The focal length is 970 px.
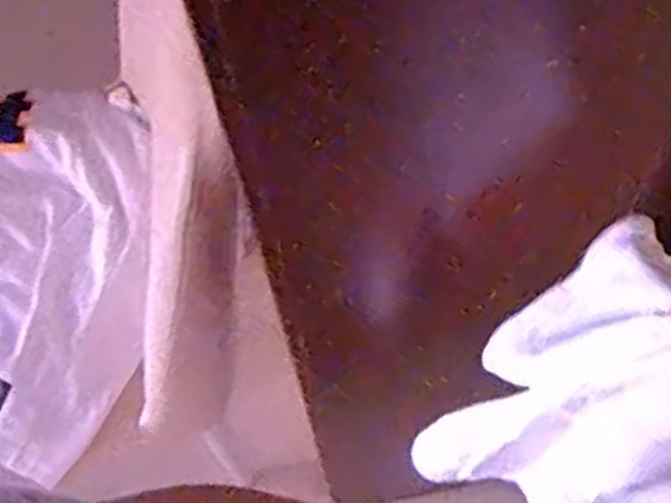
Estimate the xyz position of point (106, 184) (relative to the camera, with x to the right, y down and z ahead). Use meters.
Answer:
(-0.244, -0.071, 1.044)

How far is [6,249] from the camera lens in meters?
1.03

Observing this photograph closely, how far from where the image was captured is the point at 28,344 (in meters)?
1.00

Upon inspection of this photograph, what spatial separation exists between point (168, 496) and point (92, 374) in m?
0.67

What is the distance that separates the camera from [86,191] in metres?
1.03

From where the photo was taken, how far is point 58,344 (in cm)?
100.2

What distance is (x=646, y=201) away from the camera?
676 mm

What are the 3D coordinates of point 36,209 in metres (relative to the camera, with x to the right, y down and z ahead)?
(-0.315, -0.044, 1.035)

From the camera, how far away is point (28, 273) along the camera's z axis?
1.03 metres

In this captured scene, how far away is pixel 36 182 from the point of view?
1033 mm

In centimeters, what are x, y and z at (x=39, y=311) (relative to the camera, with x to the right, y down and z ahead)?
(-30.5, 6.2, 100.8)

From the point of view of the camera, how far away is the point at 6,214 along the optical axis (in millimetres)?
1036

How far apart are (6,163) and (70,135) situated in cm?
7.4

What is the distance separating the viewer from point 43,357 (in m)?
1.00

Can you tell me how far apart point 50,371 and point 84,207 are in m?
0.17
